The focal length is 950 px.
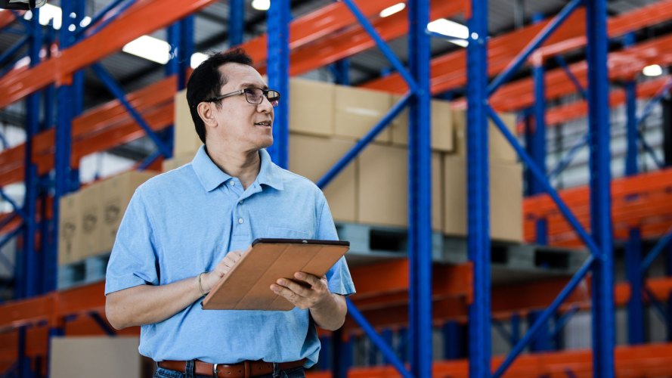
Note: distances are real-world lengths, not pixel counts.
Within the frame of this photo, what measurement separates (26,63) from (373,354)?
1083cm

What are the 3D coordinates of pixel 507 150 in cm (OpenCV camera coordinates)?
(140, -32, 779)

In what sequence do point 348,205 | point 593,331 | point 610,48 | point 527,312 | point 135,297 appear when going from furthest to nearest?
point 610,48 → point 527,312 → point 593,331 → point 348,205 → point 135,297

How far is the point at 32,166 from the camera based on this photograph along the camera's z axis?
12461mm

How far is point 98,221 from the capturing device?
26.1 feet

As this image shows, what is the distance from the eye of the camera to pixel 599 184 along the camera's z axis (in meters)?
7.74

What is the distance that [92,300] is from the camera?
8688mm

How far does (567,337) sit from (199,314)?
22.8 meters

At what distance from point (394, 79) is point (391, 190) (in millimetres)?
4833

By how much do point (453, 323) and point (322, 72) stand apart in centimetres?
903

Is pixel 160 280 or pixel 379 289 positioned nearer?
pixel 160 280

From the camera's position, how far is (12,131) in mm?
26406

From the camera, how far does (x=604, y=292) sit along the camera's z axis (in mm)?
7605

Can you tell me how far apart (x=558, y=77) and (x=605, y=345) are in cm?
709

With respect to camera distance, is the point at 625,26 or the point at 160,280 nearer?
the point at 160,280

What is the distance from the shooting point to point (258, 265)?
2.37 metres

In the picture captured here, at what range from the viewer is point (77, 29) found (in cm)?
896

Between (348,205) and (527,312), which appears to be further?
(527,312)

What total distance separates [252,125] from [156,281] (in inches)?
20.6

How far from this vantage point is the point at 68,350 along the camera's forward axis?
24.5 feet

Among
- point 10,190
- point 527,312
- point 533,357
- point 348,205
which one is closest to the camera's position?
point 348,205

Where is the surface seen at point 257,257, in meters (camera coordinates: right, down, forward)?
(-0.19, 0.17, 2.33)

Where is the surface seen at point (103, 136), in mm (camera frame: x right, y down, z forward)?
(-2917, -660, 11953)
